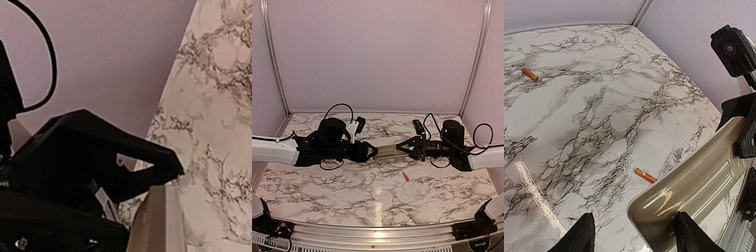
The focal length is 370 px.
The z-distance from the camera to the surface at <42, 148> is 8.5 inches.
Between the surface at <241, 57> and the surface at <44, 50>, the greater distance from the camera belongs to the surface at <44, 50>.
Of the surface at <108, 137> and the surface at <5, 204>, the one nearer the lens is the surface at <5, 204>.
For the surface at <231, 215> versus the surface at <122, 91>, closer to the camera is the surface at <231, 215>.
